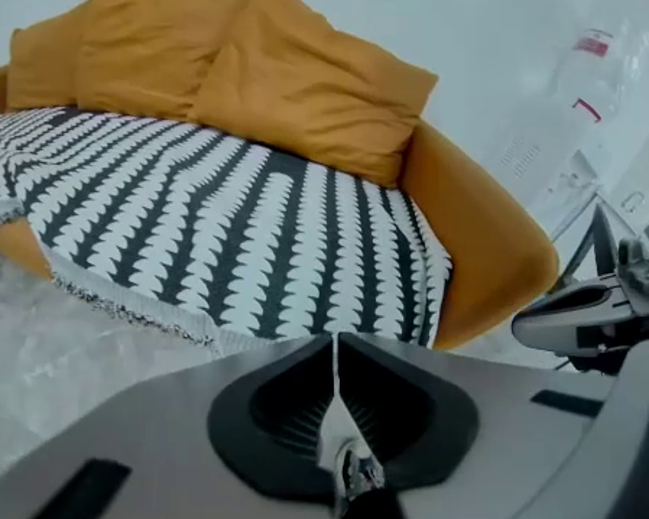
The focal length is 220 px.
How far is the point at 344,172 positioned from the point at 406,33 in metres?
0.382

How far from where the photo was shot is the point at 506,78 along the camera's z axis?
380mm

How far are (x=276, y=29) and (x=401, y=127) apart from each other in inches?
13.66

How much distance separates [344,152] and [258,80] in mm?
242

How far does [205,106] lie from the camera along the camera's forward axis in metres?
0.372

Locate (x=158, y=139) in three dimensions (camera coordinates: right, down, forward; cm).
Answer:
(-32.2, -21.9, 32.0)

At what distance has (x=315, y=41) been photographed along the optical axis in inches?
12.54

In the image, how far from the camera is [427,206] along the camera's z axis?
38.4 cm

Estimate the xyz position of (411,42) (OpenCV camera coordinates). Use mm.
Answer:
(205, -504, 343)

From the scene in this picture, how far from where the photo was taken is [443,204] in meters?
0.344

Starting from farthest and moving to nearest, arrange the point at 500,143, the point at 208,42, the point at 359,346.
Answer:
the point at 500,143
the point at 208,42
the point at 359,346

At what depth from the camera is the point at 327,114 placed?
0.392 meters

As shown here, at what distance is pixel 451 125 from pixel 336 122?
1.093ft

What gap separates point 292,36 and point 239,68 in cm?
13.0

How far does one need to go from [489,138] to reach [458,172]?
372mm

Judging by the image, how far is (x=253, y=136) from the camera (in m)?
0.410

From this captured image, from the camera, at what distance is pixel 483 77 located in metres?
0.384

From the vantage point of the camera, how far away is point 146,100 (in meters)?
0.345

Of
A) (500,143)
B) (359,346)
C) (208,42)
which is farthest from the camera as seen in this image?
(500,143)

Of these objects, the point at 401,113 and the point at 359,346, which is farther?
the point at 401,113

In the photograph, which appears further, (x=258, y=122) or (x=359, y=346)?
(x=258, y=122)

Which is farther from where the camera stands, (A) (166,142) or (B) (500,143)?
(B) (500,143)

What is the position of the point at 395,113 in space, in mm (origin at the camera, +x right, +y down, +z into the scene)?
(159, -323, 408)
